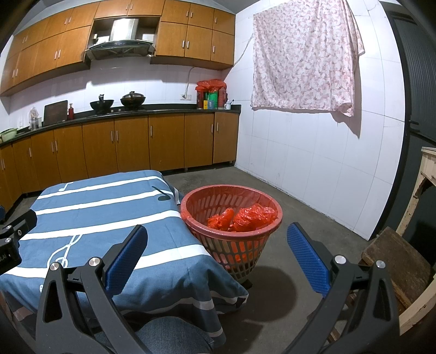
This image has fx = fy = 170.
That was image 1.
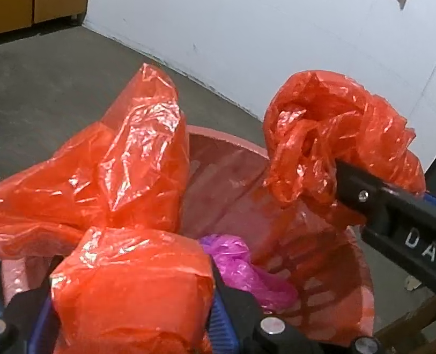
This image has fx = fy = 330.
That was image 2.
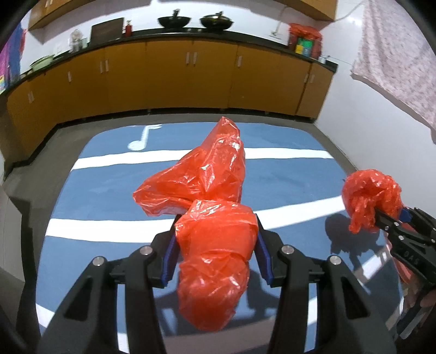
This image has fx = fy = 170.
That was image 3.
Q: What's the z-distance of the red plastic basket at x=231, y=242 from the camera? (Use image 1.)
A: 0.35 metres
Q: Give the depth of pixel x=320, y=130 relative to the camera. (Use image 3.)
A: 1.66 metres
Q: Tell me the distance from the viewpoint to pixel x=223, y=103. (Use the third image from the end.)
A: 2.19 metres
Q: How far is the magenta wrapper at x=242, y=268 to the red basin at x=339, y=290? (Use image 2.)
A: 0.10 metres
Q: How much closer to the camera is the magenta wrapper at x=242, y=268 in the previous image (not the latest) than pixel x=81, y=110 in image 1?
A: 1.19 metres
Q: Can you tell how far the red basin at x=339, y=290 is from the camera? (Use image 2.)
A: 0.26 metres
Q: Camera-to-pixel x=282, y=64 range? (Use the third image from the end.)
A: 1.29 metres
